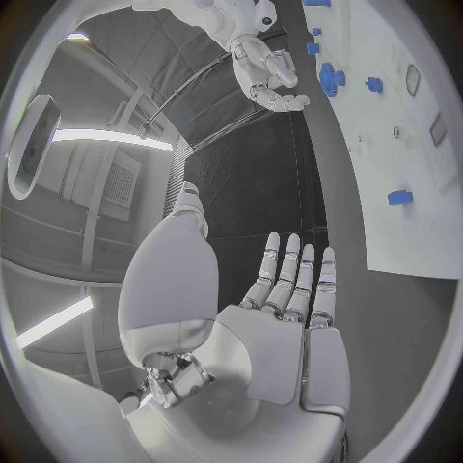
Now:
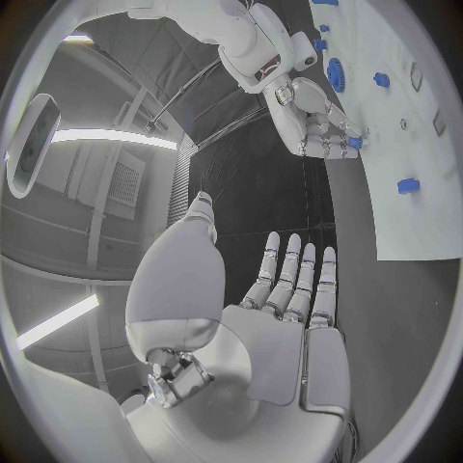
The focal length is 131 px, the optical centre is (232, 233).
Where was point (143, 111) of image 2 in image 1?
[139, 111]
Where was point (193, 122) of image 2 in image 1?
[188, 125]
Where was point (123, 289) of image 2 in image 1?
[117, 291]
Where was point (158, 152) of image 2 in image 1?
[153, 154]
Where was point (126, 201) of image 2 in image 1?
[121, 202]
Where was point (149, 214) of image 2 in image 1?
[144, 216]
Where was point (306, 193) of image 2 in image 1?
[299, 197]
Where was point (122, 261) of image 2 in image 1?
[117, 263]
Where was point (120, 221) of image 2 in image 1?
[114, 222]
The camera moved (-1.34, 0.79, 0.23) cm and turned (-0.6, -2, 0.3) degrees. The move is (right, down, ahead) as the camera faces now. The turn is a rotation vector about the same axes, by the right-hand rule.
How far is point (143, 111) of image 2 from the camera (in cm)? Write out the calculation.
Same point in image 1: (139, 111)
Lens distortion: too large to triangulate
Depth by eye ≈ 154.6 cm
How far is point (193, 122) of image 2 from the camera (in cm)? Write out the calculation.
Same point in image 1: (188, 125)
Lens distortion: too large to triangulate
Depth by eye ≈ 112.3 cm
